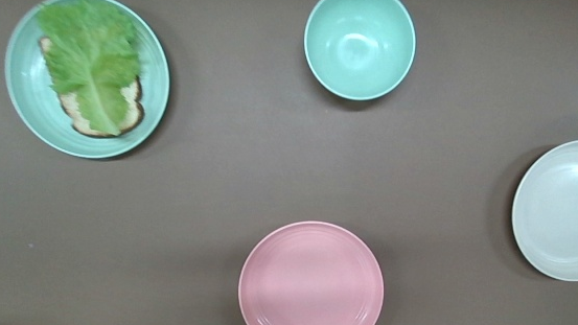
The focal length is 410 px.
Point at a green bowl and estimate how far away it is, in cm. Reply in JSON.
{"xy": [360, 41], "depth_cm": 52.1}
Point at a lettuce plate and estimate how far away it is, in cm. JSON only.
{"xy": [87, 75], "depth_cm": 49.3}
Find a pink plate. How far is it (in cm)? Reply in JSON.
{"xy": [310, 291], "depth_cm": 57.4}
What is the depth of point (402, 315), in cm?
58.8
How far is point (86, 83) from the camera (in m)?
0.494
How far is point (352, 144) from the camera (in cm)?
55.2
